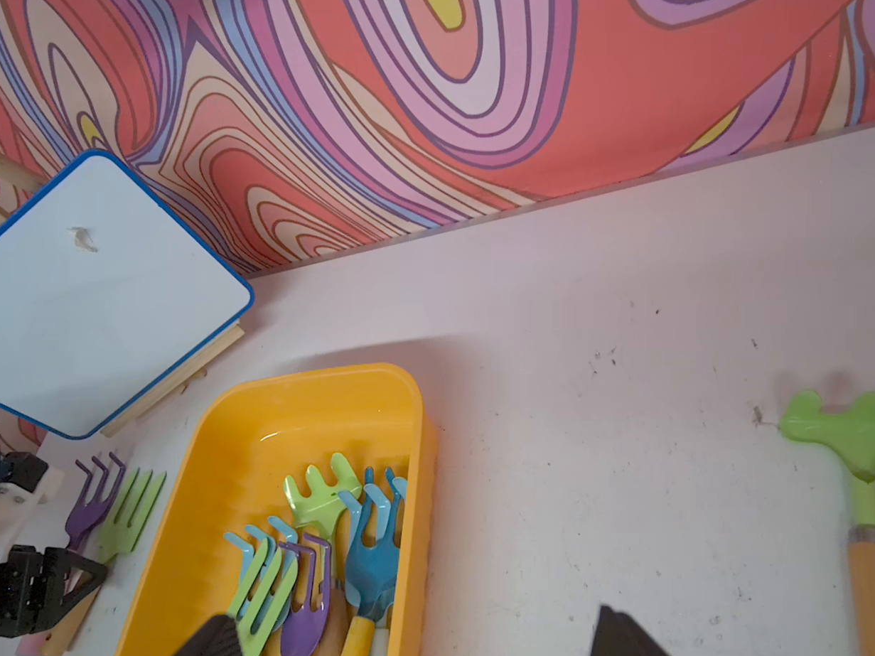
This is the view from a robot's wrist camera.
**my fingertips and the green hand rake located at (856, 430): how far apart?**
I'd put it at 0.340 m.

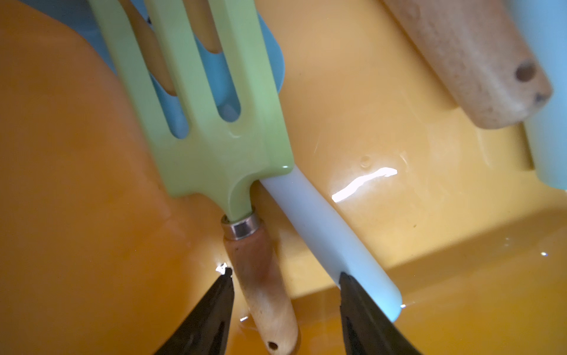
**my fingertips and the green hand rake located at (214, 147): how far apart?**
I'd put it at 0.069 m.

